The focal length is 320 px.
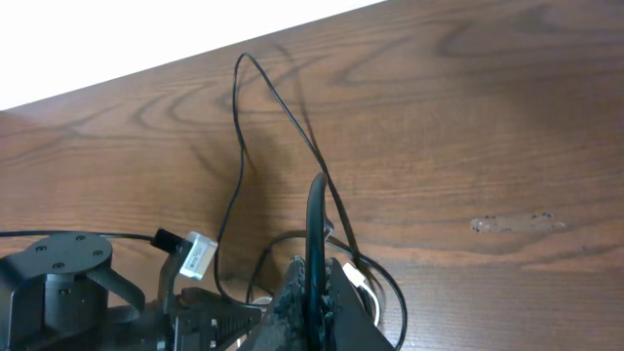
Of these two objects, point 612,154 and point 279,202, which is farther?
point 279,202

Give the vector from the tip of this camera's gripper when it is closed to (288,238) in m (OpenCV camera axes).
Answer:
(-0.028, 0.050, 0.323)

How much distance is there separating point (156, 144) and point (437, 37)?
47.2 cm

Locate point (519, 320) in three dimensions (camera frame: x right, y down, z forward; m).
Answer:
(0.204, 0.142, 0.304)

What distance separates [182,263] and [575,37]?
0.47 meters

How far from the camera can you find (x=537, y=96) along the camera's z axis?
338mm

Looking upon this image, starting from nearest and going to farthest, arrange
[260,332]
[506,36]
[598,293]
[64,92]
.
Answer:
1. [260,332]
2. [598,293]
3. [506,36]
4. [64,92]

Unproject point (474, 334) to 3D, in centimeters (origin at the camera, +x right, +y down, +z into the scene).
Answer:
(16.7, 16.2, 31.6)

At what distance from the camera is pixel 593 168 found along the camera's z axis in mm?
306

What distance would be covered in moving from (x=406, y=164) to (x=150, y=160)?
0.43 meters

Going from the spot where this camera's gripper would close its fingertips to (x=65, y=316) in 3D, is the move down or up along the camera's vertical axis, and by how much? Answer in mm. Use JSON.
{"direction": "down", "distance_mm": 72}

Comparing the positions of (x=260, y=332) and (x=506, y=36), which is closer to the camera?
(x=260, y=332)

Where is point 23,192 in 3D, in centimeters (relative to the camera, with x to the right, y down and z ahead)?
(-62.4, 4.0, 68.5)

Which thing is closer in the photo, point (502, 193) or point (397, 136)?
point (502, 193)

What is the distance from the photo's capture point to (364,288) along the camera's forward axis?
7.3cm

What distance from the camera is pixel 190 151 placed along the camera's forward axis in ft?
1.70

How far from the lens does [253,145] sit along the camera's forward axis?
0.47 m

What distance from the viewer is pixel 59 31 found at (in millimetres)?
505

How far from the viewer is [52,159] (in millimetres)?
669

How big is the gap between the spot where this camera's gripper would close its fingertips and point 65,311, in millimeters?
240

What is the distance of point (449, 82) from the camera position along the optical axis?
1.237 ft

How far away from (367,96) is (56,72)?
627mm

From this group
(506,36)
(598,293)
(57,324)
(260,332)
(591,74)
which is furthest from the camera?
(506,36)

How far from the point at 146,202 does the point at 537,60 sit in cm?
58.6

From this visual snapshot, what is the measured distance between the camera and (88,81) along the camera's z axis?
2.160 feet

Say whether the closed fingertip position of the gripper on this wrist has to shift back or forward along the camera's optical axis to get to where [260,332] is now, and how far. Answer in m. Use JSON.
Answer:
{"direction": "back", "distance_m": 0.031}

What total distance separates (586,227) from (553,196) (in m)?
0.04
